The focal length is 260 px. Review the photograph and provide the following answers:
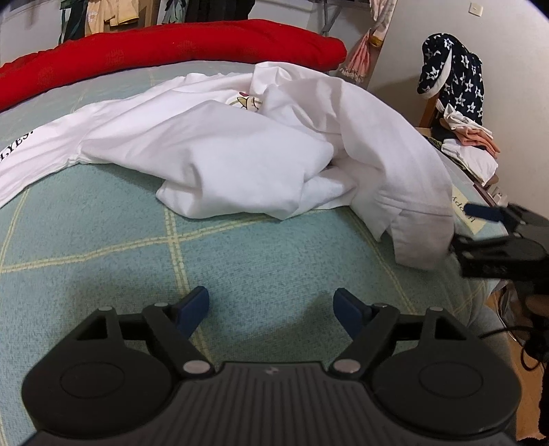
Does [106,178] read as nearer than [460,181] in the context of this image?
Yes

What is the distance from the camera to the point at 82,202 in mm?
173

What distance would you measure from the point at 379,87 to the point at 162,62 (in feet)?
5.313

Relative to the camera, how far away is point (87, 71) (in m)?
0.422

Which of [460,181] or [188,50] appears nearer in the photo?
[460,181]

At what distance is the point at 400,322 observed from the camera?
86mm

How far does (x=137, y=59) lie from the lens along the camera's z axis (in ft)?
1.581

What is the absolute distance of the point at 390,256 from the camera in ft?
0.684

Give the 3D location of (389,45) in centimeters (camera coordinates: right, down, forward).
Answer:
(83.2, -132.8, 133.4)

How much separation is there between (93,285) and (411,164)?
23.9 centimetres

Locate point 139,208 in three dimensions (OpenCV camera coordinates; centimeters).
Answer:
(-10.7, -1.8, 18.4)

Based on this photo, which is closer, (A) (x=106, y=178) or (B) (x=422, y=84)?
(A) (x=106, y=178)

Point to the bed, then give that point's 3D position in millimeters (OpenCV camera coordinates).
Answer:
(102, 247), at (-120, 12, 152)

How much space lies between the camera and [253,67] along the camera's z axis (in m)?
0.617

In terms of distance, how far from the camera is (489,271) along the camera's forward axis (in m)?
0.144

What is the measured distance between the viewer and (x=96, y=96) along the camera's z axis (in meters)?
0.350

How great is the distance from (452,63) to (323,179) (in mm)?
1197

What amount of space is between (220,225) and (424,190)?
159 mm
